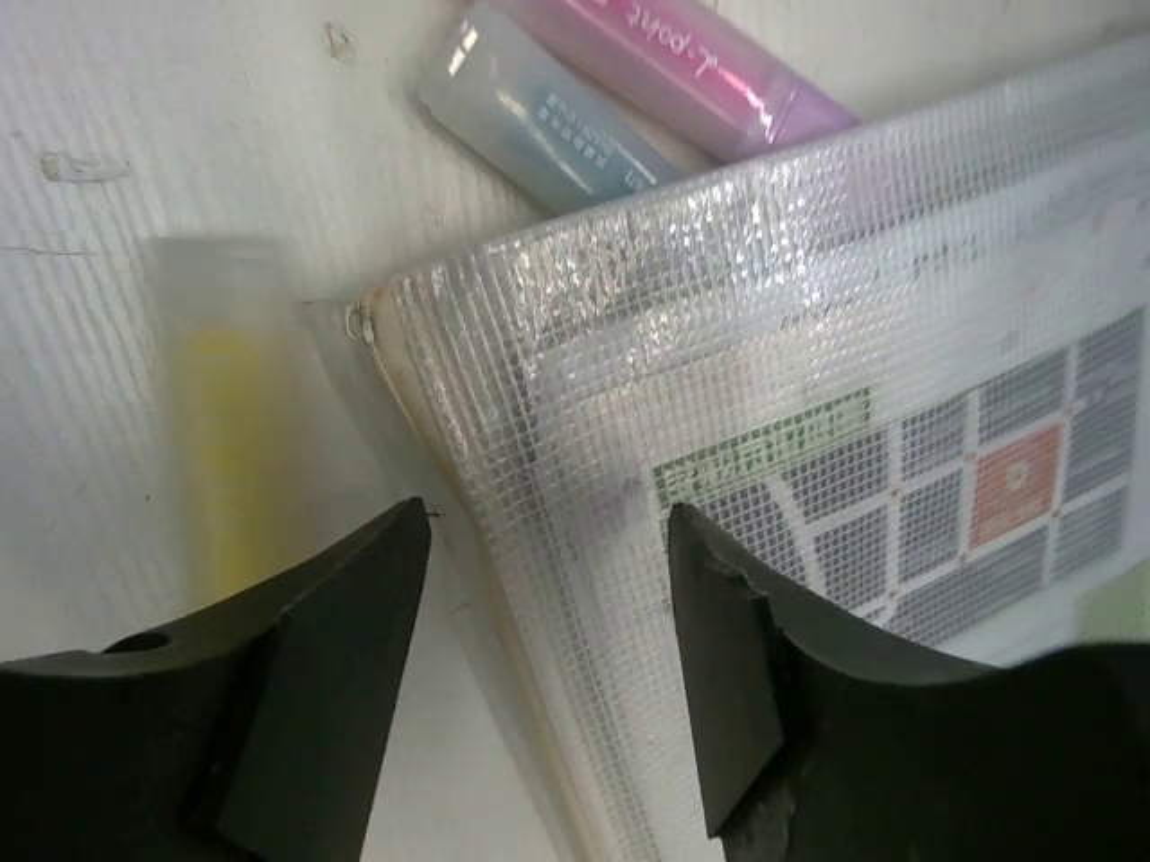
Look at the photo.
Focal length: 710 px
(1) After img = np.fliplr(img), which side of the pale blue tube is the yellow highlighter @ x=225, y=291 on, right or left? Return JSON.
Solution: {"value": "right"}
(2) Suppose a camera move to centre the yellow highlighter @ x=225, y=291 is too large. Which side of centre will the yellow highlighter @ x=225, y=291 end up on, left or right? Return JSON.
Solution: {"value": "right"}
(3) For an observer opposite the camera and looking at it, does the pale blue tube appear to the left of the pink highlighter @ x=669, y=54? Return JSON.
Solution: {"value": "no"}
